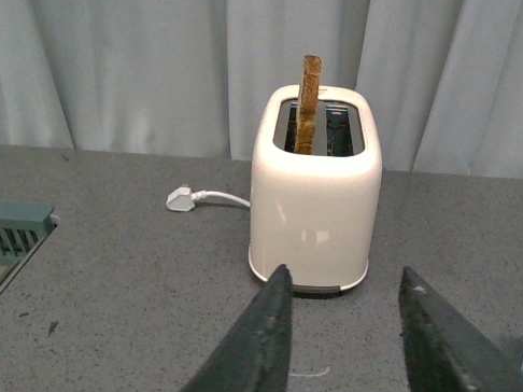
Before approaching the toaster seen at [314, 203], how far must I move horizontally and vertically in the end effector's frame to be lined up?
0.3cm to the right, 13.4cm down.

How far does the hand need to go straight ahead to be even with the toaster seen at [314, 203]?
~26.7cm.

